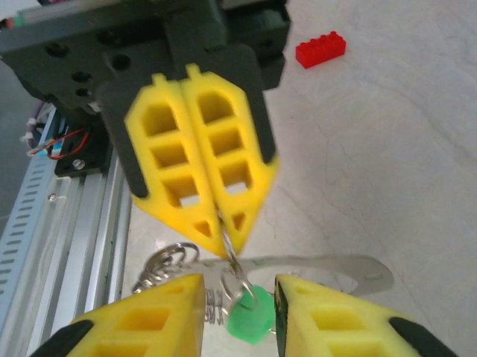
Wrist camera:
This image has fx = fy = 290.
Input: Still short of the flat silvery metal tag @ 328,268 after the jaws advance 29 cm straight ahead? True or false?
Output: False
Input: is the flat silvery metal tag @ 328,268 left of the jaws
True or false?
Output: False
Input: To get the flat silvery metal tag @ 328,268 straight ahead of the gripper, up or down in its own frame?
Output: Down
